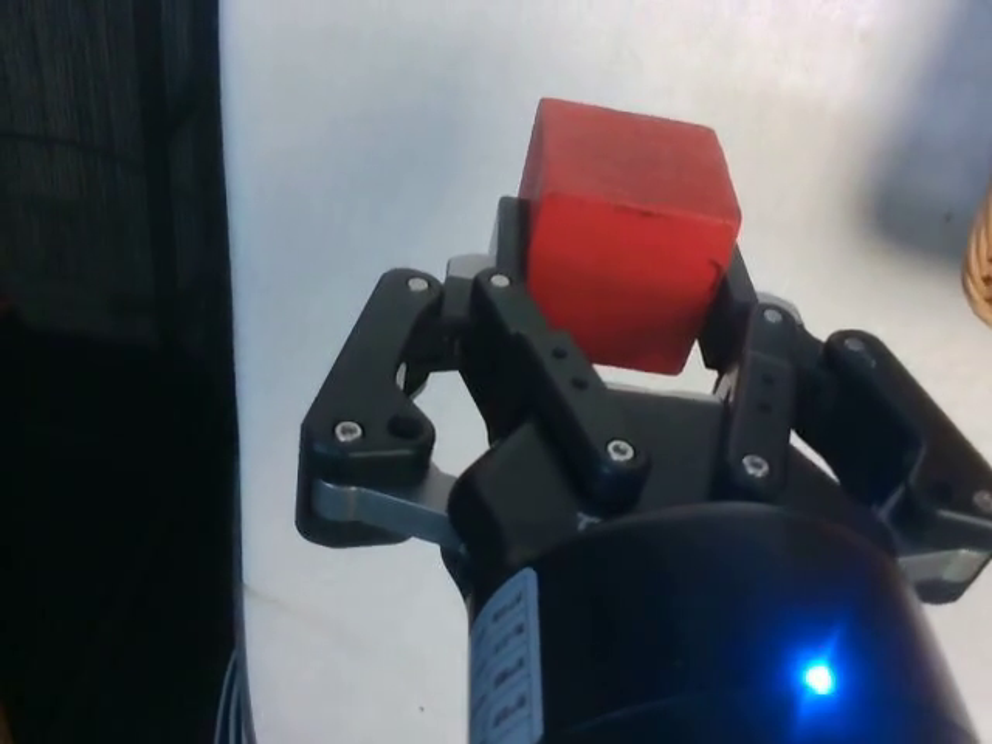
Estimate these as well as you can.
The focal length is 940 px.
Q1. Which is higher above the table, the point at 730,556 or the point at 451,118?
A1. the point at 730,556

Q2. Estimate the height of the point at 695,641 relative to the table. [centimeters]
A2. 29.2 centimeters

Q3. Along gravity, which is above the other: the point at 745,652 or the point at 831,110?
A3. the point at 745,652

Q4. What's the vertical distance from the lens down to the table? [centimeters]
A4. 35.7 centimeters

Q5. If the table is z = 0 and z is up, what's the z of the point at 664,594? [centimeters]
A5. 28.6 centimeters

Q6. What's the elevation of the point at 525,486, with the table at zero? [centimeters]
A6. 25.8 centimeters

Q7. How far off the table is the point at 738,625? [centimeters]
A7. 29.0 centimeters

